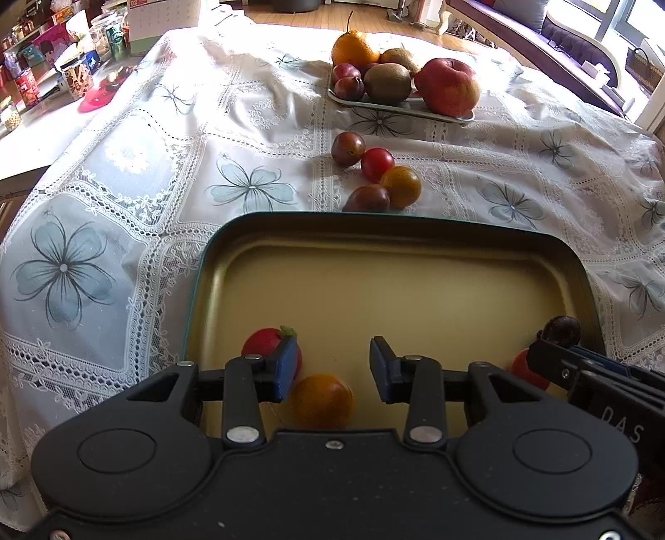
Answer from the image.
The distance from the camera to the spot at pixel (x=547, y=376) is 12.7 centimeters.
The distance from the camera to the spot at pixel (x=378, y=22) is 170.5 centimeters.
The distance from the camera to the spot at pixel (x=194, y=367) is 9.0 centimeters.
